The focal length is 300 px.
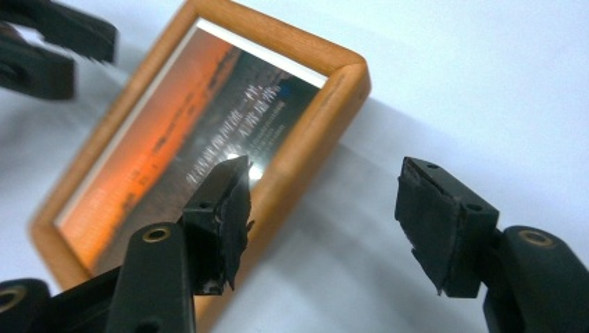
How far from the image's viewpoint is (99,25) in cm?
17.6

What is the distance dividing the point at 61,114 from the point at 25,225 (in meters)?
0.091

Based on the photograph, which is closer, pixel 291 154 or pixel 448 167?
pixel 291 154

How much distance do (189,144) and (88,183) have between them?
6.7 cm

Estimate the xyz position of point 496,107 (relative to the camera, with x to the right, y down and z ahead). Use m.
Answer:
(0.115, -0.033, 0.170)

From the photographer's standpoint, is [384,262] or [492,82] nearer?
[384,262]

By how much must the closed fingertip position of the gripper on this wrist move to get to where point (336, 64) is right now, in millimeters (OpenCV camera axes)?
(9, -50, 16)

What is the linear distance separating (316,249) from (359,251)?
0.022 meters

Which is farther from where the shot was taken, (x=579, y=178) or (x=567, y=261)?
(x=579, y=178)

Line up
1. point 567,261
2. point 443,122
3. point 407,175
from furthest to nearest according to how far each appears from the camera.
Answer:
point 443,122 > point 407,175 > point 567,261

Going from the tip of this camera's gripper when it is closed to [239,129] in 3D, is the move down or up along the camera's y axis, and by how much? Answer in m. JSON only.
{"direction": "up", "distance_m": 0.023}

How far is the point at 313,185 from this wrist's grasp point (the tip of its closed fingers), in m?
0.058

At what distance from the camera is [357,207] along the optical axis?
16.0cm

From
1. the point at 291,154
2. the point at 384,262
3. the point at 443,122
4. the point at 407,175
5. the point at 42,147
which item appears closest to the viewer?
the point at 407,175

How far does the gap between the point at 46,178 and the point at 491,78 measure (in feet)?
0.985

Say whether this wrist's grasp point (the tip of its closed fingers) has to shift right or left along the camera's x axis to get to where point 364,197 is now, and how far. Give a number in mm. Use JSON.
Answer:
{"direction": "right", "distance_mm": 29}

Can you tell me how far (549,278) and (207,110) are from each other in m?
0.139

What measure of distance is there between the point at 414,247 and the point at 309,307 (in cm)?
7.3

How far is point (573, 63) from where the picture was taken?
0.174 metres

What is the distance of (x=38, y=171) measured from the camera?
0.706ft

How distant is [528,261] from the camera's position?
0.057m

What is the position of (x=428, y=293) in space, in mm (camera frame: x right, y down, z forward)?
(61, 58, 136)

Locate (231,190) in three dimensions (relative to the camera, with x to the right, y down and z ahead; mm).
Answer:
(-16, 6, 78)

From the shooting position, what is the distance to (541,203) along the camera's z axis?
0.144 meters

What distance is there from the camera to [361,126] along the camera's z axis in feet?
0.596

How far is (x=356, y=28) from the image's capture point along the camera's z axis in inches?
8.67

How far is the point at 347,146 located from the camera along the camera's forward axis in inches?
6.99
